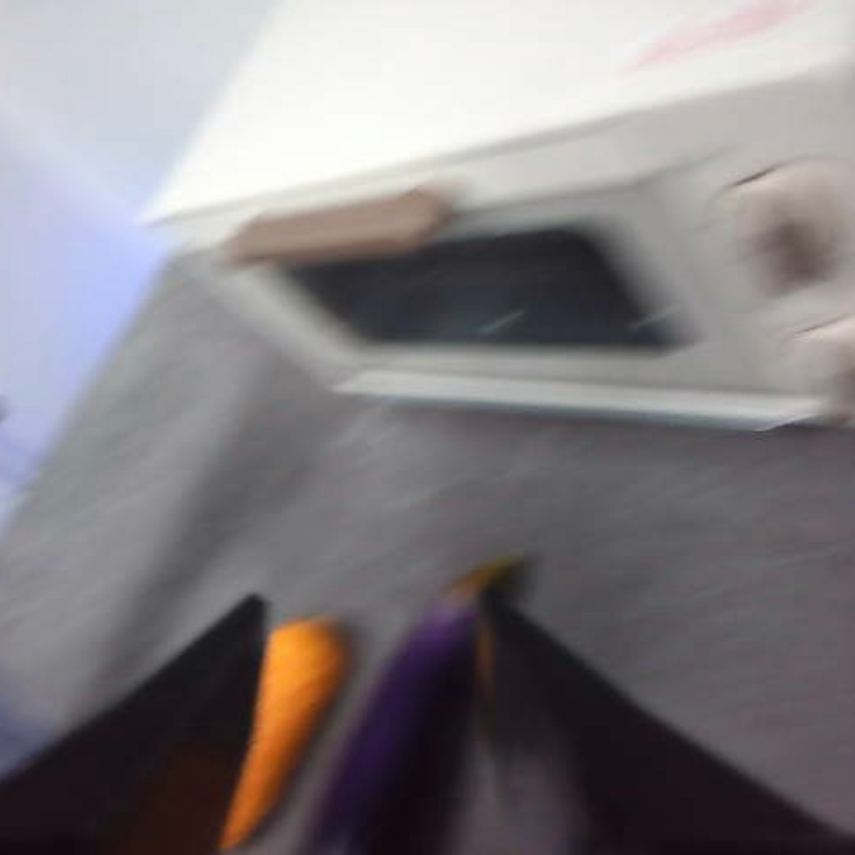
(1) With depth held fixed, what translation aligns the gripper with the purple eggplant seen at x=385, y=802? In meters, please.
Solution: right by 0.008 metres and down by 0.217 metres
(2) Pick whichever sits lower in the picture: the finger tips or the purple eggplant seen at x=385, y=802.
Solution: the purple eggplant seen at x=385, y=802
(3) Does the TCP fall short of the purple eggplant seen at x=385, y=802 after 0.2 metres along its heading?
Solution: no
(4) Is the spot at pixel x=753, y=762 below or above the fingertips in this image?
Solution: below
